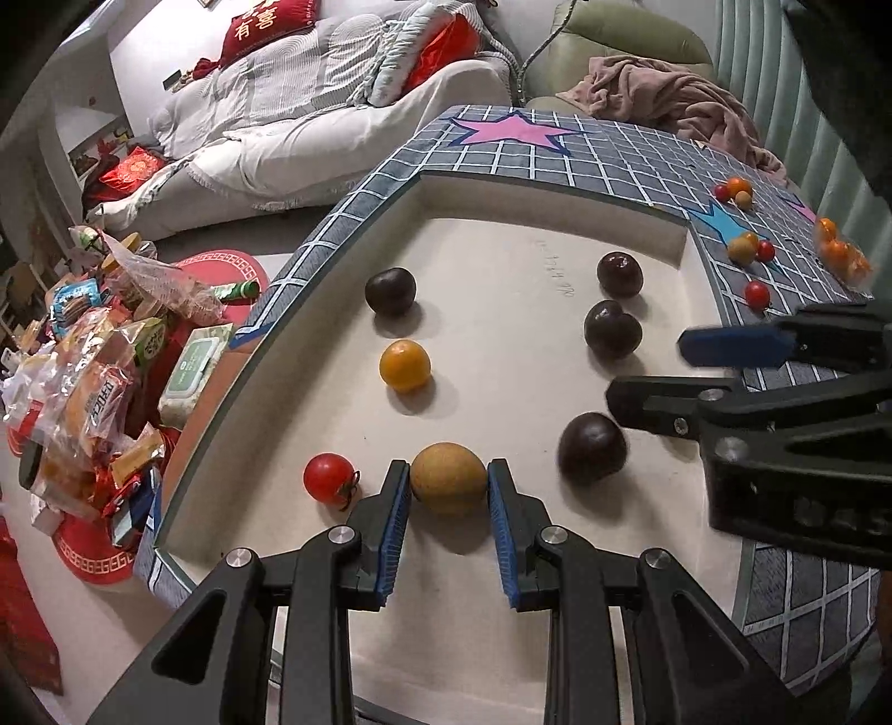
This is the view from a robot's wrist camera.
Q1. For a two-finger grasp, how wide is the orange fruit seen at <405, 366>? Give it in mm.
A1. 22

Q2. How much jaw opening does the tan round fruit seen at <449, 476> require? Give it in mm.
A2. 26

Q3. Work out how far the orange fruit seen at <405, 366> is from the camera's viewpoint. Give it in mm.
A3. 143

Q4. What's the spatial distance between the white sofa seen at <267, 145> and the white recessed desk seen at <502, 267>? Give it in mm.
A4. 1278

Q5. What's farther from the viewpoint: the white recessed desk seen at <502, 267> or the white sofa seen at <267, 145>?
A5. white sofa

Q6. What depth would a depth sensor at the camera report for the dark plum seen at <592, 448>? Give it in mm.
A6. 115

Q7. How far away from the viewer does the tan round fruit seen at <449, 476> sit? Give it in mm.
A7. 106

